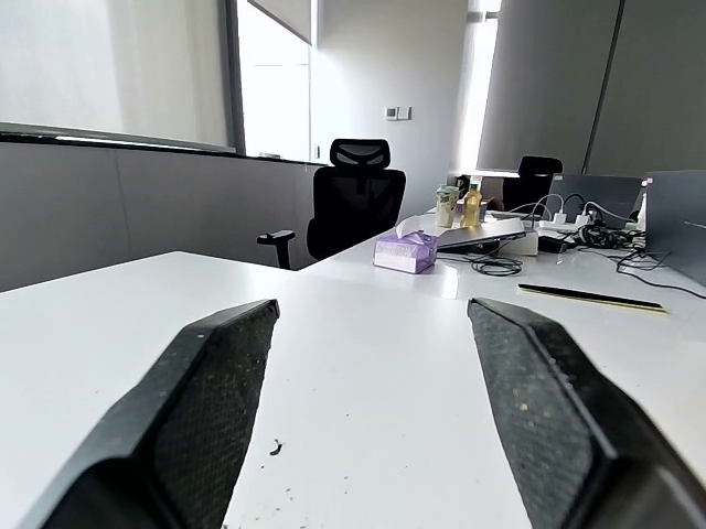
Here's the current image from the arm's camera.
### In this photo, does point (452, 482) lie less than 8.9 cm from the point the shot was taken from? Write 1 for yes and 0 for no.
0

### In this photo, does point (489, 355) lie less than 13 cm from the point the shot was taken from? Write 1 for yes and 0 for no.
1

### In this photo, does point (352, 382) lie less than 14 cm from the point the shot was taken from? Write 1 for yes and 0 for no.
0

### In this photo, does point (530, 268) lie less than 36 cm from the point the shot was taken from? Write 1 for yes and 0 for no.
0

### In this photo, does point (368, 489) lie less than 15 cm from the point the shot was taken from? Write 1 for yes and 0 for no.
0

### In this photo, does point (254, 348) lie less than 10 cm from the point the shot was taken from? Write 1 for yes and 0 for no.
1

